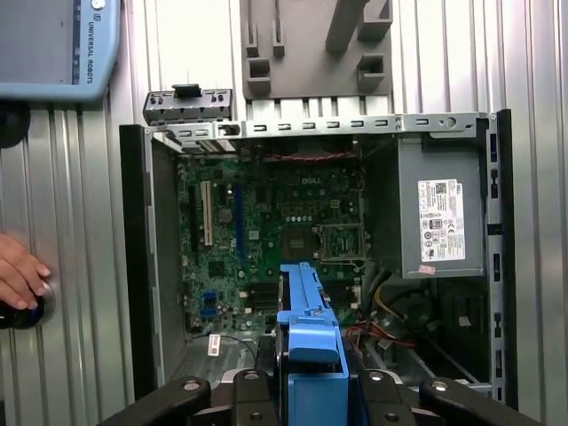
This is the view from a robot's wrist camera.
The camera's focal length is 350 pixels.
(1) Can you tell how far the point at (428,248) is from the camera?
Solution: Approximately 33.5 cm.
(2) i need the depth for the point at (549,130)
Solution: Approximately 49.3 cm.
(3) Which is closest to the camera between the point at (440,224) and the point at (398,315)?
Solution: The point at (440,224).
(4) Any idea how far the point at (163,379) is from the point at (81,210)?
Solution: Approximately 28.8 cm.
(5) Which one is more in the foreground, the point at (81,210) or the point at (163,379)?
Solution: The point at (163,379).
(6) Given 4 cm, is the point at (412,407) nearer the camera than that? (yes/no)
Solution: No.
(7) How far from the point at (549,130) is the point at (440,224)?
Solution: Approximately 30.6 cm.
